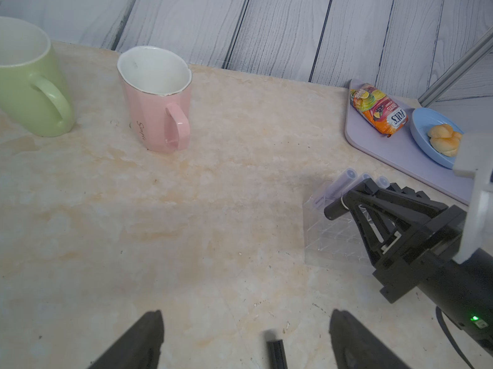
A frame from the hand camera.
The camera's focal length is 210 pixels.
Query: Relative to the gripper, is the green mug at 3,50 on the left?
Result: Yes
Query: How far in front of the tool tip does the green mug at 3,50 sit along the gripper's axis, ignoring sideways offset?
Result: 210 millimetres
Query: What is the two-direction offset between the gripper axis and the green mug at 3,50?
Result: Left: 257 millimetres; up: 120 millimetres
